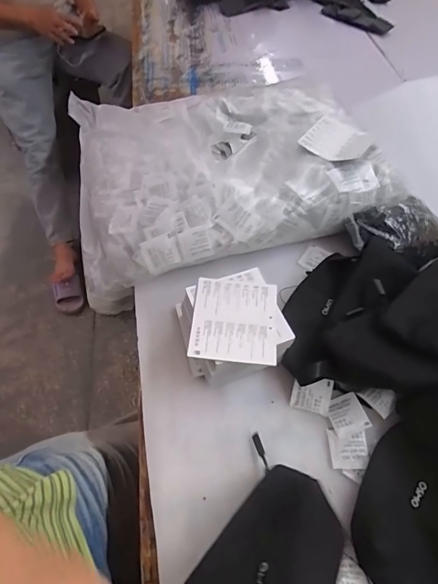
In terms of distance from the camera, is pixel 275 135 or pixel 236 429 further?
pixel 275 135

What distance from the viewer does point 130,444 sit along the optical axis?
50.6 cm

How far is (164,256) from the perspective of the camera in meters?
0.492

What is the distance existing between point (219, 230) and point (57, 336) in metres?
1.068

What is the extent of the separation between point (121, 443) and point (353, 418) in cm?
28.9

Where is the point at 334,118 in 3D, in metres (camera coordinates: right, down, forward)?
(0.180, -0.271, 0.605)

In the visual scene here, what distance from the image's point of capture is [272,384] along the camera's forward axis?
0.448 metres

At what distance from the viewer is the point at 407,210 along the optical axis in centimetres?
53.3

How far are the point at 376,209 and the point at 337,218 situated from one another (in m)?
0.052

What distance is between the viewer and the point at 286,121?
61.0 centimetres

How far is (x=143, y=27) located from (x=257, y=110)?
0.589 m

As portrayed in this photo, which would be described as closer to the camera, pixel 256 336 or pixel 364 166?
pixel 256 336

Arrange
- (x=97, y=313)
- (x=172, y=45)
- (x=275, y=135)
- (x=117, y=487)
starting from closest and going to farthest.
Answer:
(x=117, y=487)
(x=275, y=135)
(x=172, y=45)
(x=97, y=313)

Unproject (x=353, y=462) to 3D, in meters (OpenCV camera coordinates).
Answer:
(0.138, 0.175, 0.403)

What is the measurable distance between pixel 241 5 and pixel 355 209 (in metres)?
0.894

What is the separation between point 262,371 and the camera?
45.0 centimetres

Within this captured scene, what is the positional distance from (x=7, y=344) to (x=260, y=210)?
44.87 inches

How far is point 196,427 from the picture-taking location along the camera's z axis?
419mm

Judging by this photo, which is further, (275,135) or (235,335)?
(275,135)

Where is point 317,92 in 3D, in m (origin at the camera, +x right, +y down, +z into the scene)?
(0.166, -0.334, 0.649)

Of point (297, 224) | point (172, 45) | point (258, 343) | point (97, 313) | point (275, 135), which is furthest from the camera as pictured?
point (97, 313)

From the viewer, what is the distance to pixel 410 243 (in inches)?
20.78

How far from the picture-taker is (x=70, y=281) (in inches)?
53.66
